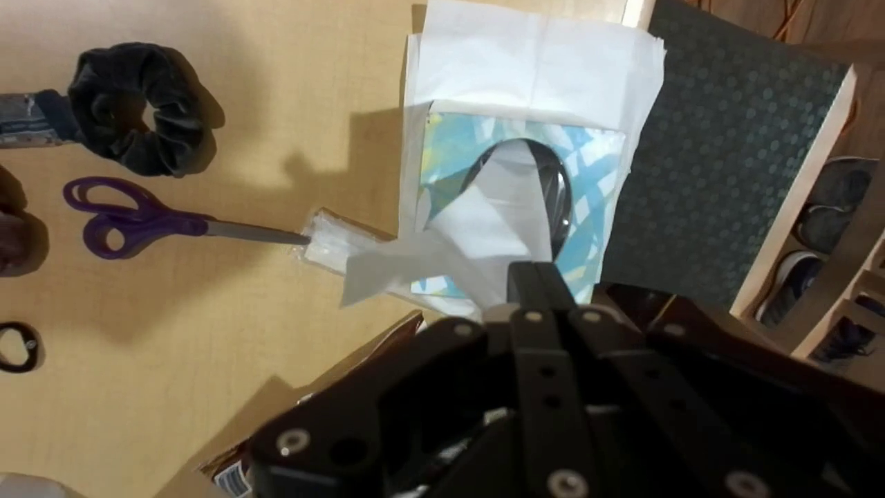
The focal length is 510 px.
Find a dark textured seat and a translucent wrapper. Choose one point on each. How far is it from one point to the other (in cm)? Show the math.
Dark textured seat: pixel (719, 152), depth ≈ 71.0 cm
Translucent wrapper: pixel (342, 243), depth ≈ 43.3 cm
Gap in the image plane ≈ 48.9 cm
Depth gap = 71.0 − 43.3 = 27.7 cm
Total distance = √(gap in the image plane² + depth gap²) = √(48.9² + 27.7²) = 56.2 cm
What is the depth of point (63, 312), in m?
0.456
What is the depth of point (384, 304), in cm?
46.1
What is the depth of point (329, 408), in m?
0.095
